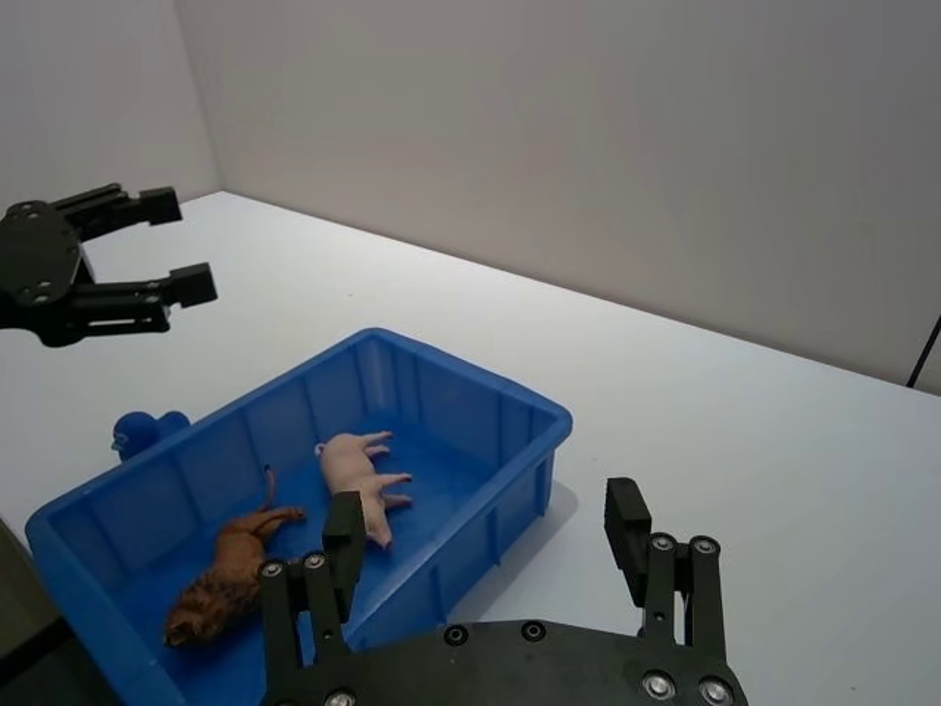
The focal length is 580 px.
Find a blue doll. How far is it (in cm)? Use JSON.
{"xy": [138, 433], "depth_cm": 38.7}
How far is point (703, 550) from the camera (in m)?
0.15
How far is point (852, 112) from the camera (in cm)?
41.0
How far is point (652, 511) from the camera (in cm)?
36.8
